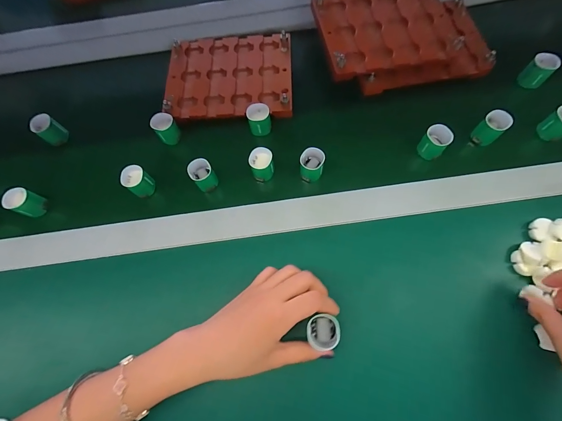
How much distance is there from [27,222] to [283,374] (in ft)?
1.353

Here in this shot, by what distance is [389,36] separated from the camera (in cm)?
40.5

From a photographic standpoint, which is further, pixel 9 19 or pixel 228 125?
pixel 9 19

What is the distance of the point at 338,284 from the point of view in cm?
42.4

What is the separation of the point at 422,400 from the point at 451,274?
15.4 centimetres

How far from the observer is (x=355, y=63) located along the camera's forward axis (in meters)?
0.391

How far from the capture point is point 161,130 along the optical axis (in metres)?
0.383

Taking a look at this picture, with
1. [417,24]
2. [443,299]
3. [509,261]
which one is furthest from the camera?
[417,24]

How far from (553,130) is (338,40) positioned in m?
0.299

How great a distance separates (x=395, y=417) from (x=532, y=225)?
0.274 metres

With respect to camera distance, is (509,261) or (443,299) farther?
(443,299)

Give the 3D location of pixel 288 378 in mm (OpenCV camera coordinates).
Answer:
(10, 224, 380)

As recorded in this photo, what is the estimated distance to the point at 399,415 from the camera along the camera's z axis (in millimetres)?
342

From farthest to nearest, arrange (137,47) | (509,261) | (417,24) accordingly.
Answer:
(137,47)
(417,24)
(509,261)

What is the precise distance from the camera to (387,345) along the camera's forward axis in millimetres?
377

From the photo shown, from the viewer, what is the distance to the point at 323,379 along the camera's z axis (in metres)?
0.382

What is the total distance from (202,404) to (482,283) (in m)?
0.354

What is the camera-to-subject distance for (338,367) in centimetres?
38.6

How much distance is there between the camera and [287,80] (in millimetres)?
421

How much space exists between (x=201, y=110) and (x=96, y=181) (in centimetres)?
20.0

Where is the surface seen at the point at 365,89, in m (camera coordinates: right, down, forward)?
(0.122, -0.176, 0.415)

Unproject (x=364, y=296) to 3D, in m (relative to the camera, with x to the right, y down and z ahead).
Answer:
(0.119, 0.123, 0.408)

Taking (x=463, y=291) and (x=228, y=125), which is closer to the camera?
(x=463, y=291)
